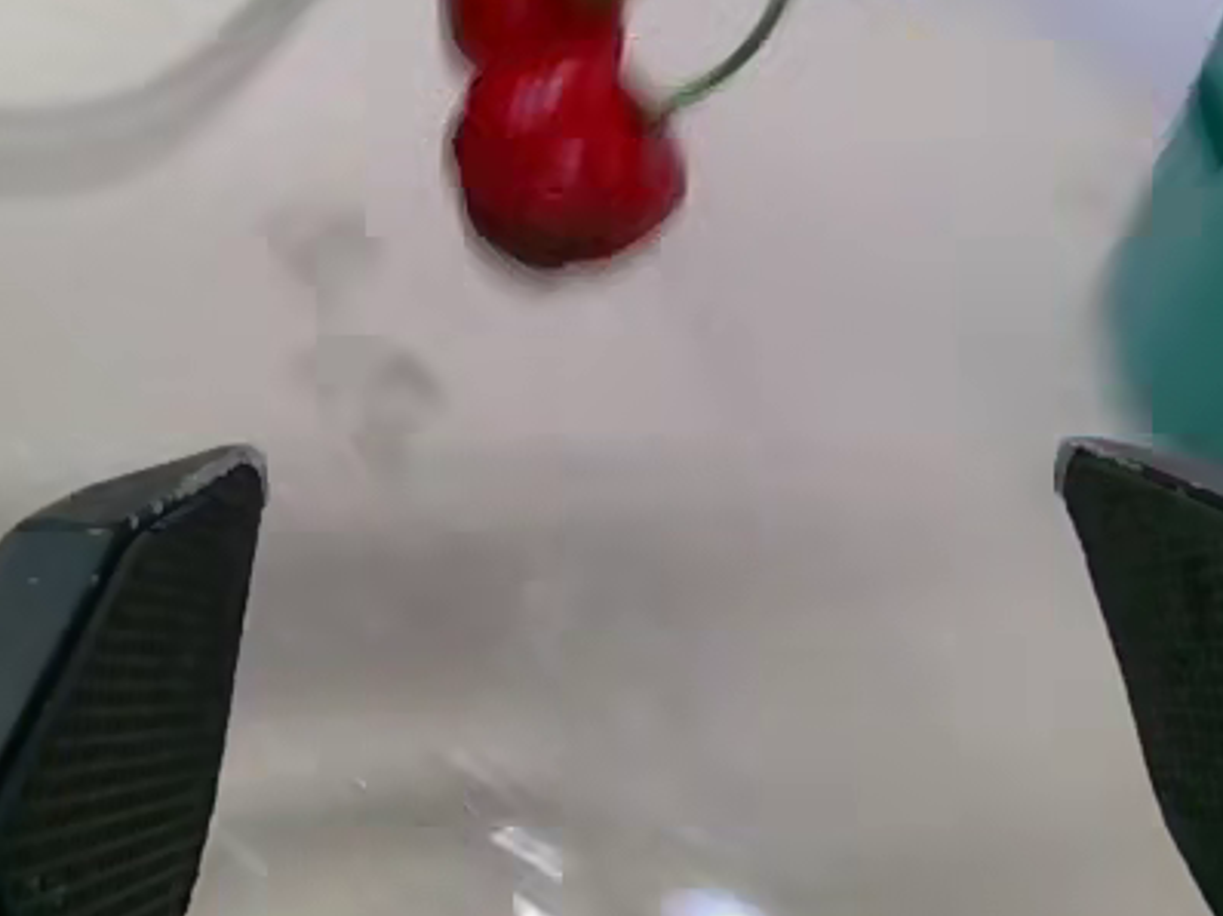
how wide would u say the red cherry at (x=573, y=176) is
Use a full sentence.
A grasp on the red cherry at (x=573, y=176) requires a jaw opening of about 0.029 m.
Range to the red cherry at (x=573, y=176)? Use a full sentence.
The scene depth at the red cherry at (x=573, y=176) is 0.162 m.
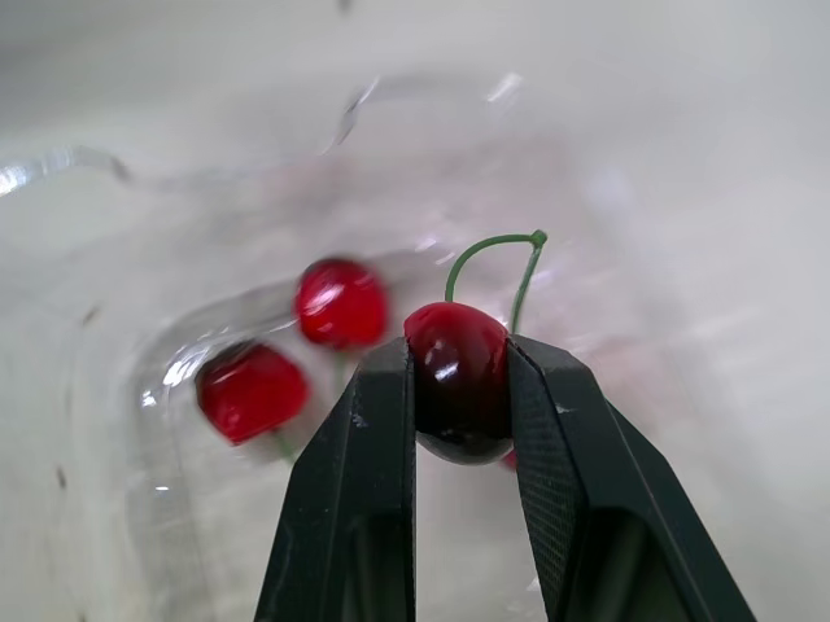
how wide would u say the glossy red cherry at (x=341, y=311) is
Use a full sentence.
A grasp on the glossy red cherry at (x=341, y=311) requires a jaw opening of about 0.030 m.
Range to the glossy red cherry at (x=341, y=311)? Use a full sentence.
The scene depth at the glossy red cherry at (x=341, y=311) is 0.165 m.
